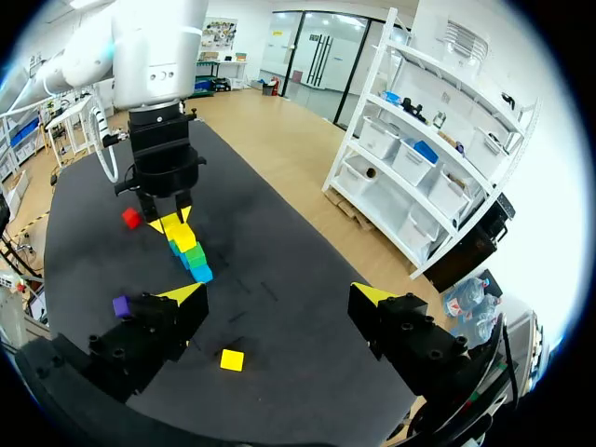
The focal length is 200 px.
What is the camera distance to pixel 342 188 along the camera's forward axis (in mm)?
1572

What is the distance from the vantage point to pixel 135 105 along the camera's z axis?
0.408ft

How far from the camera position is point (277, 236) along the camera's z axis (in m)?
0.42

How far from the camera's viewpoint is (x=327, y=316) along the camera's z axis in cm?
32.1

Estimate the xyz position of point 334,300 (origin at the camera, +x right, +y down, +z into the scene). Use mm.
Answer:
(94, 159, 345)

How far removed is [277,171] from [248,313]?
157.5cm

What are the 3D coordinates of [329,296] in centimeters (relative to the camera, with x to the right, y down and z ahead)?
(8.3, 15.2, 34.9)

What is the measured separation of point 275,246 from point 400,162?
1156 millimetres

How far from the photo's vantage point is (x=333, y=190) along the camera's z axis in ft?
5.56

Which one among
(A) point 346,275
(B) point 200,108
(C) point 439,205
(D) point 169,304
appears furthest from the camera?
(B) point 200,108

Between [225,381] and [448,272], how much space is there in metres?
1.66

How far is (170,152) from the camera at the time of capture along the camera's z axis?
17.6 cm

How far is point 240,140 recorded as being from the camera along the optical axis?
2.01 meters

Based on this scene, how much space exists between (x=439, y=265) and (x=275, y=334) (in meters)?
1.53

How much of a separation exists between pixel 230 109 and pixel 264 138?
3.359ft

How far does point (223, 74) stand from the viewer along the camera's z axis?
2.95 meters

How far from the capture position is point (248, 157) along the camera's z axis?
5.946 feet

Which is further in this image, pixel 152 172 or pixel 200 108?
pixel 200 108

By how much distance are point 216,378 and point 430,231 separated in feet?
4.90

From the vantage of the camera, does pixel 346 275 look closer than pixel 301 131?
Yes

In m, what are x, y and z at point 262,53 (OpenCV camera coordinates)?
(-0.485, -3.387, 3.004)

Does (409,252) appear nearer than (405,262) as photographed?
Yes

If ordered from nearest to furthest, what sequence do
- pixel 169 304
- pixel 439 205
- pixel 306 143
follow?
1. pixel 169 304
2. pixel 439 205
3. pixel 306 143
